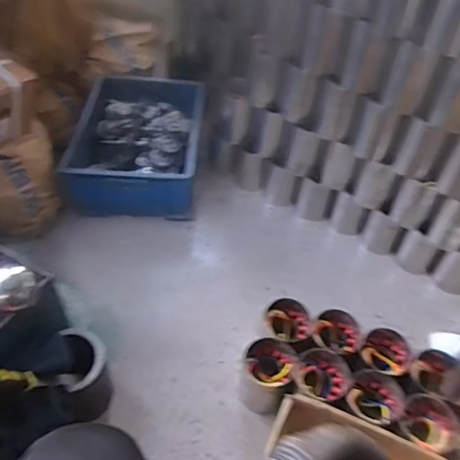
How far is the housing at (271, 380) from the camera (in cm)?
92.1
